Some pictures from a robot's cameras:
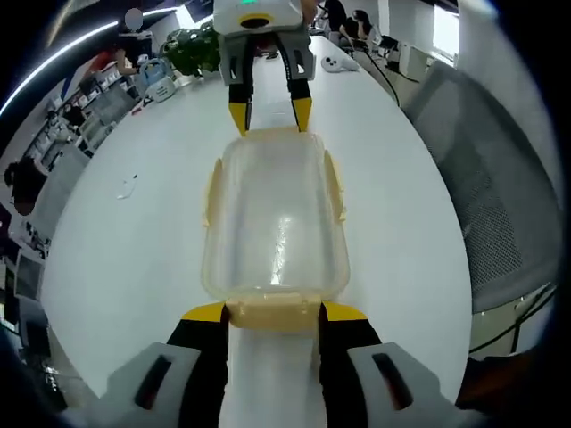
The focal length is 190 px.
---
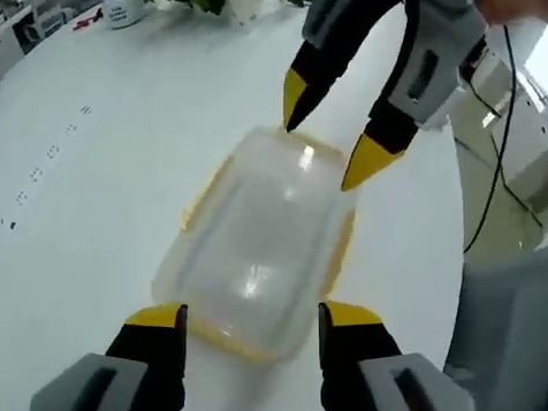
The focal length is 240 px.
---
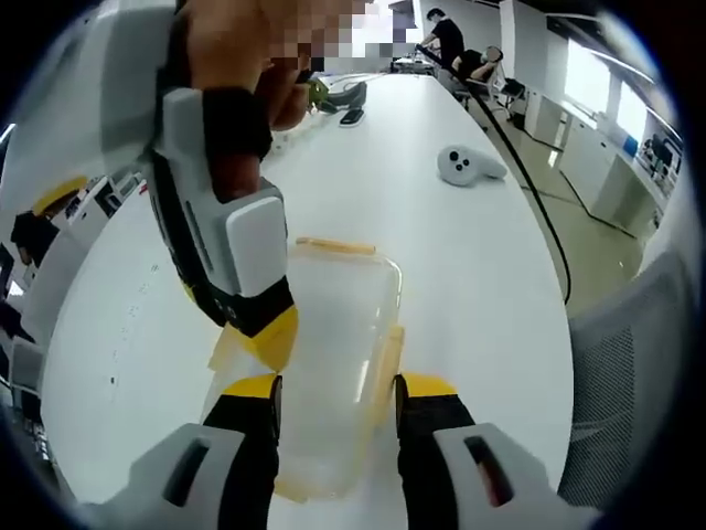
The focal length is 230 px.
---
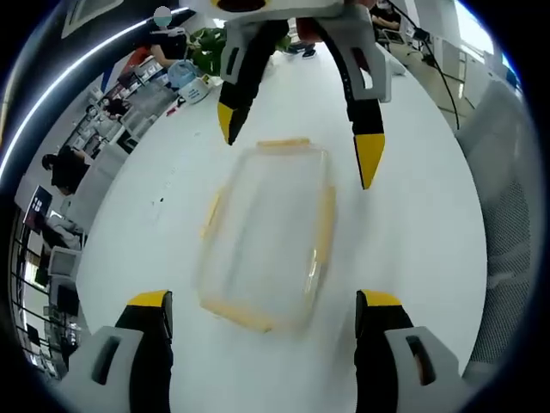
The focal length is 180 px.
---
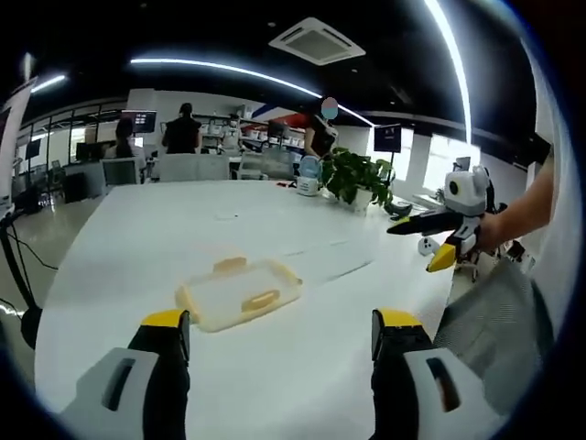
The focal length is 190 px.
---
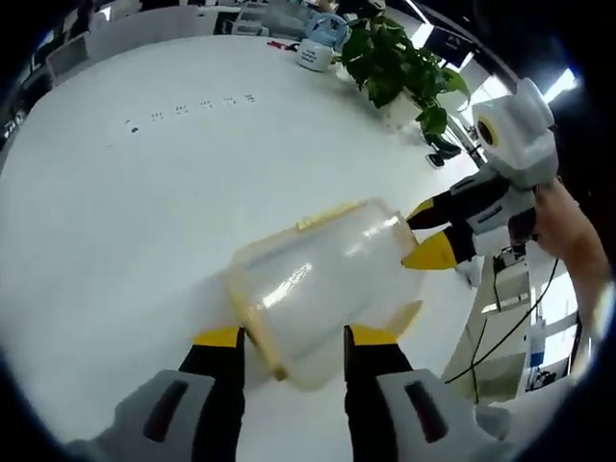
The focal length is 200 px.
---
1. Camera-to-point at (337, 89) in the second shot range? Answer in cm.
35.7 centimetres
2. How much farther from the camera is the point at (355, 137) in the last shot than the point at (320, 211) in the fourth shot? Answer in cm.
15.1 centimetres
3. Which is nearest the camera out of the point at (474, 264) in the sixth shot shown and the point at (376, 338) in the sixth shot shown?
the point at (376, 338) in the sixth shot shown
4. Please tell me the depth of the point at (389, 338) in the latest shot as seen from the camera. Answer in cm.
8.7 centimetres
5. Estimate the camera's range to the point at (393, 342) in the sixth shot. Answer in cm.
8.2 centimetres
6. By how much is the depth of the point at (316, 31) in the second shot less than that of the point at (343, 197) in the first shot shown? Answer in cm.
10.3 centimetres
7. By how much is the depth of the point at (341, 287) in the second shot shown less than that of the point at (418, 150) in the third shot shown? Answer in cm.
16.9 centimetres
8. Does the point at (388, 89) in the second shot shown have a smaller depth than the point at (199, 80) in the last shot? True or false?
true
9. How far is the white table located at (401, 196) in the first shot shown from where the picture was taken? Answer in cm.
21.0 centimetres
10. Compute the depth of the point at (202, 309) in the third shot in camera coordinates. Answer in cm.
12.6 centimetres
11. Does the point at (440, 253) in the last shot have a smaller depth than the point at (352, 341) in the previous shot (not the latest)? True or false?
true
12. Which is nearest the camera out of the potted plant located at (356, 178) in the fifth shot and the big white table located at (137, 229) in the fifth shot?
the big white table
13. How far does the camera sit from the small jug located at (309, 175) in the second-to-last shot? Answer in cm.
99.3 centimetres
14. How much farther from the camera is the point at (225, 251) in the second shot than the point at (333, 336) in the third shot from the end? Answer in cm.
8.4 centimetres
